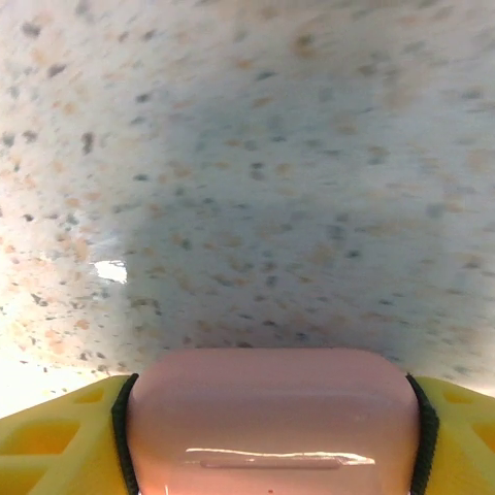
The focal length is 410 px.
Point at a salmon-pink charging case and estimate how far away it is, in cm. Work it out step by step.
Position in the image: (229, 422)
Opposite edges: (127, 421), (418, 421)
Span in the image = 418 − 127 = 291 px
Actual span ≈ 5.4 cm
Depth = focal length × actual span ÷ span in the image = 410 × 5.4 ÷ 291 = 7.6 cm
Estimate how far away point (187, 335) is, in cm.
9.8
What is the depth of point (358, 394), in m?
0.072
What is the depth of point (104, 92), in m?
0.078
